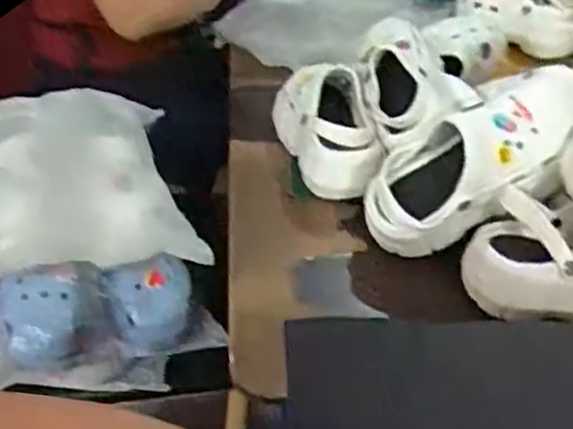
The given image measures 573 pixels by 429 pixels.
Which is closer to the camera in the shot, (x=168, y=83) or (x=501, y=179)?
(x=501, y=179)

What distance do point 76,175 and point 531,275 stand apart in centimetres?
50.5

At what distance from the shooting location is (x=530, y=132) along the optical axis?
2.587 feet

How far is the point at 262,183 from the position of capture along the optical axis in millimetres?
981

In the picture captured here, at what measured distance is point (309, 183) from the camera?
3.081 ft

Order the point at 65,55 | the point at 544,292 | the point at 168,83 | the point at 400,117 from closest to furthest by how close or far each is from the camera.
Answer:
the point at 544,292 < the point at 400,117 < the point at 168,83 < the point at 65,55

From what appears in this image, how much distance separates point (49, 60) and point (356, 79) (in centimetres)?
63.5

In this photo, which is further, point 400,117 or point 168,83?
point 168,83

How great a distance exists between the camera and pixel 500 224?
31.89 inches

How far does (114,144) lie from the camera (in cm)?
89.2

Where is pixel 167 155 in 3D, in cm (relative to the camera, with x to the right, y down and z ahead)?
(-20.5, -10.2, 129.6)

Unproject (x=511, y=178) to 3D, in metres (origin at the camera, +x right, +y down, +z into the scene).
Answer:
(0.236, -0.038, 0.795)

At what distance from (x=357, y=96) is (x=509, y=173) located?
258mm

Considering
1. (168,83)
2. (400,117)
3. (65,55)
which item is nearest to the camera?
(400,117)

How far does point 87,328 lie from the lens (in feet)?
2.909

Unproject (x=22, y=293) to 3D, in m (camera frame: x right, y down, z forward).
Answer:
(-0.307, 0.092, 0.874)

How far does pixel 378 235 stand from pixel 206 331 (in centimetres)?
25.2

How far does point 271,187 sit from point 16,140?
0.312m

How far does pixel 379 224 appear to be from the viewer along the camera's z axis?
32.68 inches

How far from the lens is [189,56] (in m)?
1.120

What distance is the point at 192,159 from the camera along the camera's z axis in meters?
1.273

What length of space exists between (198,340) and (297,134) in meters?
0.284

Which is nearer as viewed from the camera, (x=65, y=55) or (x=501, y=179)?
(x=501, y=179)
